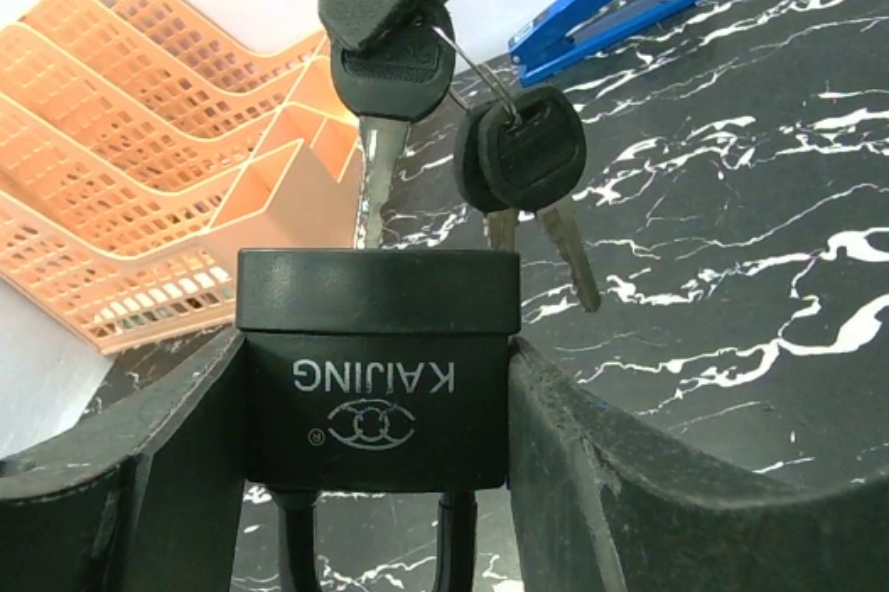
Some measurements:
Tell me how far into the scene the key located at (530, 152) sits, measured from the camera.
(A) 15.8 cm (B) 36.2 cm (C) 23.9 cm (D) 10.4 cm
(A) 15.8 cm
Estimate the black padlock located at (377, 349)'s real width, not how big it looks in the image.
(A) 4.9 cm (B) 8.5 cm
(A) 4.9 cm
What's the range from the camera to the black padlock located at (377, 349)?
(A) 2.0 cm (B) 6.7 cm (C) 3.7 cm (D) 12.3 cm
(D) 12.3 cm
